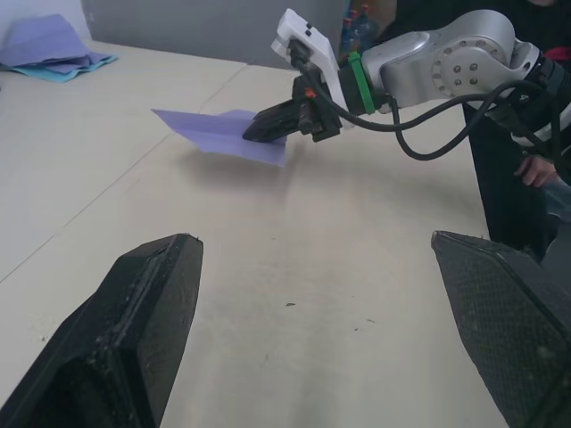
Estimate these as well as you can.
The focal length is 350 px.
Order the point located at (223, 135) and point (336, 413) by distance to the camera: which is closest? The nearer one is point (336, 413).
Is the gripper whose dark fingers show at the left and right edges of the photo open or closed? It is open, with a wide gap between its fingers.
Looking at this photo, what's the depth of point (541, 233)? It's 33.9 in away.
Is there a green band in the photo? Yes, there is.
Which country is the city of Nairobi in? Kenya
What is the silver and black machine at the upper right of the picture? A robot arm
